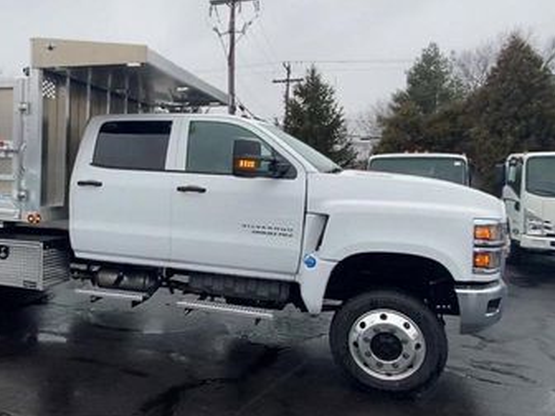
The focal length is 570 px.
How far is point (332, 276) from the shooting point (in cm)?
524

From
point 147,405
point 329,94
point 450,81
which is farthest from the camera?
point 450,81

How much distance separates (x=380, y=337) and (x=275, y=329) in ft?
6.84

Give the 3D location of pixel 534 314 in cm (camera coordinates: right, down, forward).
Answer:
(342, 144, 832)

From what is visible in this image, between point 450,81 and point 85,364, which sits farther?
point 450,81

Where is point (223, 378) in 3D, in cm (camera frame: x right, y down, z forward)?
(-49, 152, 510)

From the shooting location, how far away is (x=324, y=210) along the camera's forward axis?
5065mm

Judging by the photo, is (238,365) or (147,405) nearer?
(147,405)

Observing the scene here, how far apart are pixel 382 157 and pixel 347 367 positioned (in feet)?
27.5

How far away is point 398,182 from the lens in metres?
5.07

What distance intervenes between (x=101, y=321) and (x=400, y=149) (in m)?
24.0

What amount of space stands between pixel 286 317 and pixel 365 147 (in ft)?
143

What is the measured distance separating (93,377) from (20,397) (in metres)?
0.68

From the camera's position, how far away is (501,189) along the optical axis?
530 inches

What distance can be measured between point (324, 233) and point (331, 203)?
0.86ft

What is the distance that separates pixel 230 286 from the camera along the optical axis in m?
5.47

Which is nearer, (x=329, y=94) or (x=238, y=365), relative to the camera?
(x=238, y=365)

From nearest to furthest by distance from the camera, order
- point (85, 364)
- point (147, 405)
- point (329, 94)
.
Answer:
point (147, 405) < point (85, 364) < point (329, 94)

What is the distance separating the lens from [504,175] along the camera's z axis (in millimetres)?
12882

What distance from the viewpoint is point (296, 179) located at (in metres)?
5.18

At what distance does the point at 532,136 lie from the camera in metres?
25.2

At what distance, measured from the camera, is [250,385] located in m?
5.00

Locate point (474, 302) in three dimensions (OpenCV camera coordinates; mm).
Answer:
(1540, 753, 4814)
